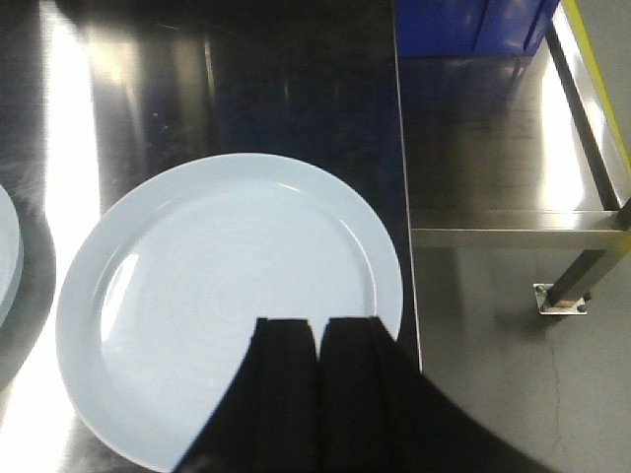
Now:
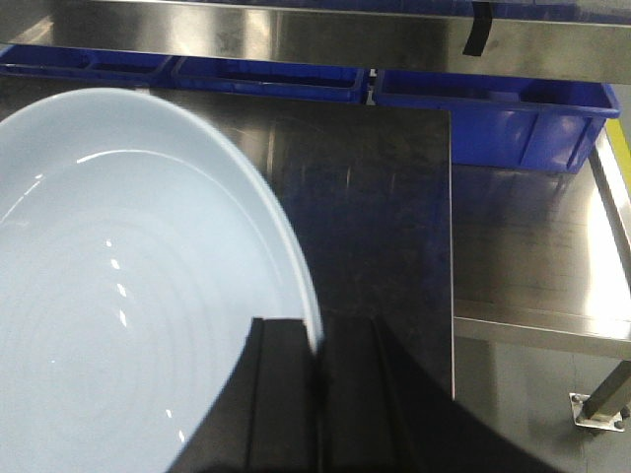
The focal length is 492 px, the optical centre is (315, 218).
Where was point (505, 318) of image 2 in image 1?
[465, 222]
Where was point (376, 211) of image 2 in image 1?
[310, 133]
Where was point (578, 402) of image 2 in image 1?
[541, 292]
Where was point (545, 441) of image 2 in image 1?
[511, 332]
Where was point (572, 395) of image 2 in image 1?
[536, 286]
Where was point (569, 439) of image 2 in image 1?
[534, 327]
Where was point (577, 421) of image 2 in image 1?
[541, 310]
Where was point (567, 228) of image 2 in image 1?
[525, 117]
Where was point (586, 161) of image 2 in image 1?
[543, 40]
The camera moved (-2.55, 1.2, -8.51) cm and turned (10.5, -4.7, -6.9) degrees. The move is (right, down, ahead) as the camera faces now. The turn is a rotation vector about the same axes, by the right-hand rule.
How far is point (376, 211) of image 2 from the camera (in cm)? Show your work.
Same point in image 1: (310, 133)
Lens distortion: small
With the camera's turn undone = (310, 133) rotated by (-10.5, 4.7, 6.9) degrees = (355, 226)
Disparity in x = 355 − 376 = -21 px
Pixels from centre = 355 − 315 = 40 px
Depth = (focal length × move right − pixels from centre × move ahead) ÷ disparity = (492 × (-2.55) − 40 × (-8.51)) ÷ (-21) = (-1254.6 − (-340.4)) ÷ (-21) = -914.2 ÷ (-21) = 43.5 cm
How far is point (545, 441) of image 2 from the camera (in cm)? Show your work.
Same point in image 1: (511, 332)
Lens distortion: small
With the camera's turn undone = (511, 332) rotated by (-10.5, 4.7, 6.9) degrees = (552, 467)
Disparity in y = 467 − 441 = 26 px
Pixels from centre = 467 − 218 = 249 px
Depth = (focal length × move down − pixels from centre × move ahead) ÷ disparity = (492 × 1.2 − 249 × (-8.51)) ÷ 26 = (590.4 − (-2118.99)) ÷ 26 = 2709.39 ÷ 26 = 104.2 cm
